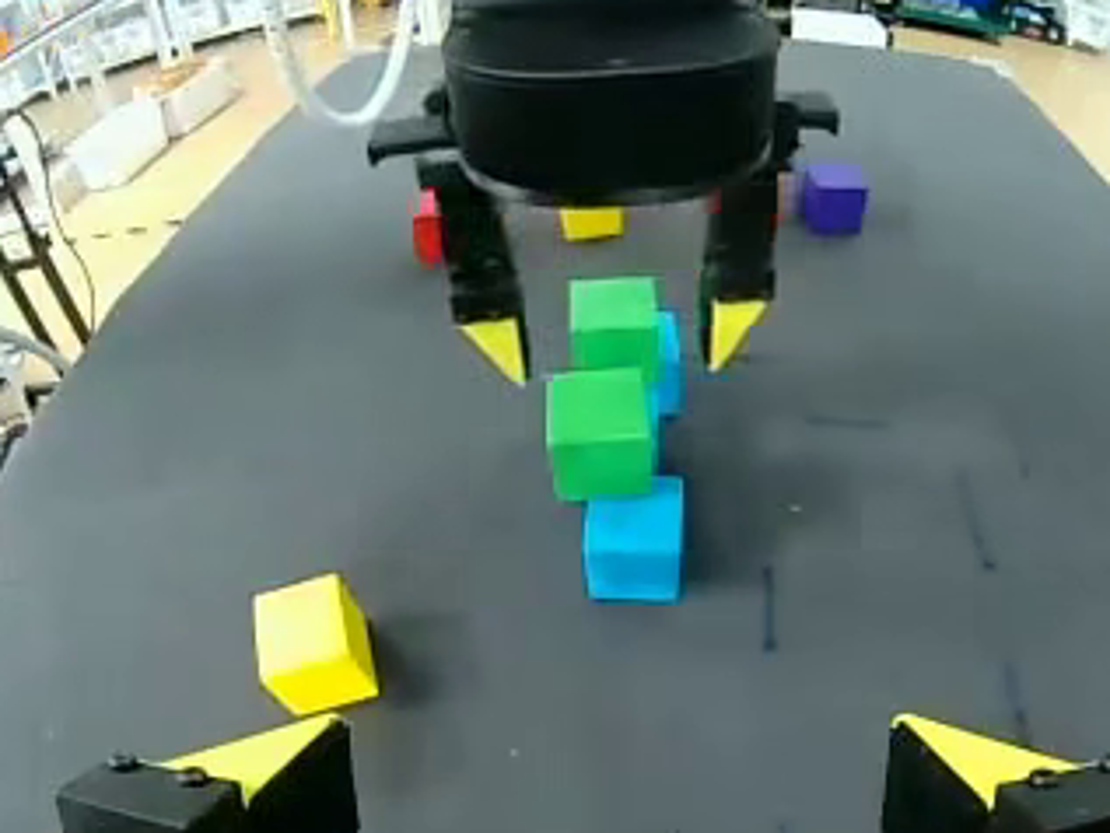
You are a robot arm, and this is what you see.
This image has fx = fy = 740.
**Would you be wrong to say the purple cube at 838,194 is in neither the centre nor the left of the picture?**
No

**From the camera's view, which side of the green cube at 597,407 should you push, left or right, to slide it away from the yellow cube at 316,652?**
Left

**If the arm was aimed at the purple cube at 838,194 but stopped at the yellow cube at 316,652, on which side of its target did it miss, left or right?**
Left

